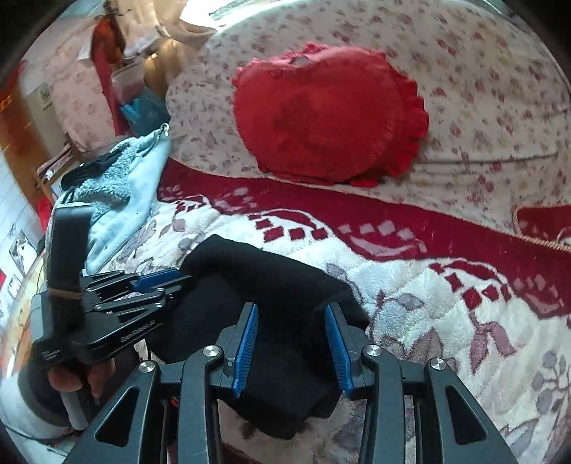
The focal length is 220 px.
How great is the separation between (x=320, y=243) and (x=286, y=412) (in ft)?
0.664

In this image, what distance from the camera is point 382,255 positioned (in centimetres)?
24.6

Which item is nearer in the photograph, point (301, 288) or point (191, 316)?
point (301, 288)

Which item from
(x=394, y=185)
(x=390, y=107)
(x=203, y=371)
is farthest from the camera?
(x=394, y=185)

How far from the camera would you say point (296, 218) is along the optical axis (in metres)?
0.323

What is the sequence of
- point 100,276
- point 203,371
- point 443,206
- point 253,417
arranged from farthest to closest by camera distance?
point 443,206 → point 100,276 → point 253,417 → point 203,371

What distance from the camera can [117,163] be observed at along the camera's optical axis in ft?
1.407

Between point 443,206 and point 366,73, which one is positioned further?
point 443,206

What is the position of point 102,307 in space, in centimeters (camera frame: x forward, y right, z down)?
(12.2, -14.3, 4.2)

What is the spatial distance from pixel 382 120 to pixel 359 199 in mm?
155

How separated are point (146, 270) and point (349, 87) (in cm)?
47.2

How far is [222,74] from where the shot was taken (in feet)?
1.742

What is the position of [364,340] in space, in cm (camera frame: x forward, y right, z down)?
(8.6, 3.4, 3.8)

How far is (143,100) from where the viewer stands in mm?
689

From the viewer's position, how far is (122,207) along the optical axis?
0.453m

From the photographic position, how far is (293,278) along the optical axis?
17.7cm

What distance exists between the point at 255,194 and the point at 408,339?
0.337m

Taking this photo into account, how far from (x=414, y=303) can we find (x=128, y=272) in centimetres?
46.4

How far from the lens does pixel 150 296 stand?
0.505 ft

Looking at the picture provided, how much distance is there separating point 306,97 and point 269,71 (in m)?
0.105

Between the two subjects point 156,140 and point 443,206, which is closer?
point 443,206

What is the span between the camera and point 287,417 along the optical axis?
13.0 centimetres

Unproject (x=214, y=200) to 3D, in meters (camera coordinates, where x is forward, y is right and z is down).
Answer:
(0.422, -0.148, -0.108)
